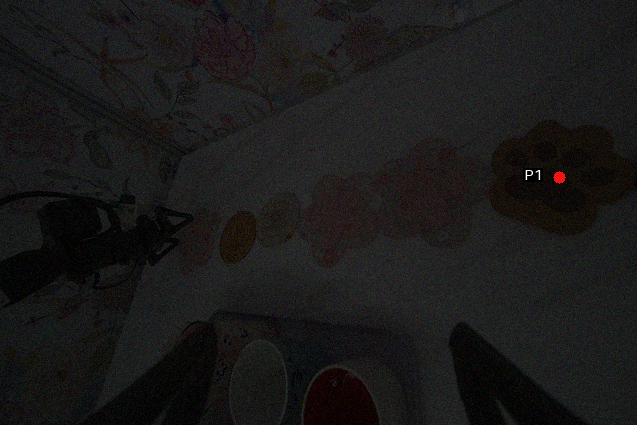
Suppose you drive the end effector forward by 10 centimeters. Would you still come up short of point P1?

Yep.

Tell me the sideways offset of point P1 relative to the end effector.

25.0 centimeters right.

